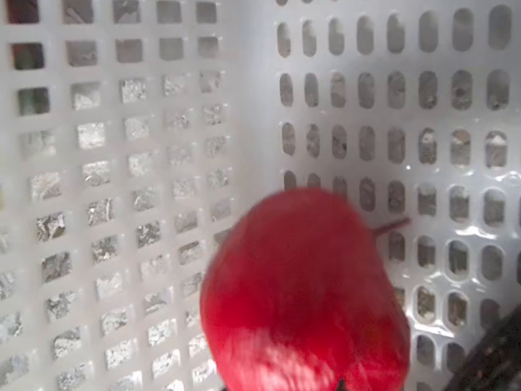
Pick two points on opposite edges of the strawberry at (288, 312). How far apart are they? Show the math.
Actual size: about 5.0 cm
Edge pixels: (200, 316), (402, 308)
Apparent size = sqrt((402 - 200)^2 + (316 - 308)^2) = 202 px
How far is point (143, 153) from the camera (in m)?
0.14
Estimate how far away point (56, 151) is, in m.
0.12
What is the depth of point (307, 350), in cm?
10.3
